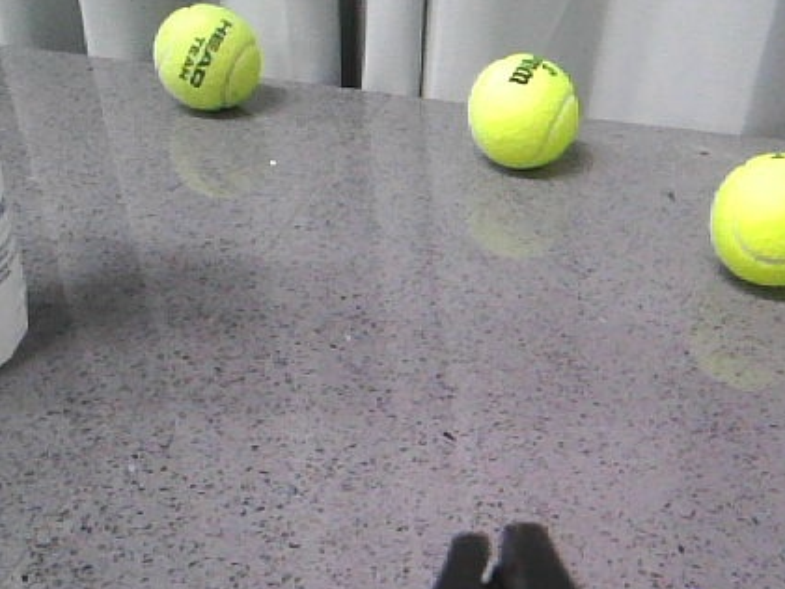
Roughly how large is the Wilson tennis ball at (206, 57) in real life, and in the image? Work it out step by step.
Physical span: about 6.6 cm
Opposite edges: (153, 57), (260, 57)
Span in the image = 260 - 153 = 107 px
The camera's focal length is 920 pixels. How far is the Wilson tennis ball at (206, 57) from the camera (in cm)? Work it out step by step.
Distance from the camera = focal length * physical span / span in the image = 920 * 6.6 / 107 = 56.7 cm
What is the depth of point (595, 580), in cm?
30.9
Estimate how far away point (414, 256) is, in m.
0.48
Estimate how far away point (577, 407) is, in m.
0.39
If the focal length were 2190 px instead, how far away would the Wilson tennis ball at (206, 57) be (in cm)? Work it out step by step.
Distance from the camera = focal length * physical span / span in the image = 2190 * 6.6 / 107 = 135.1 cm
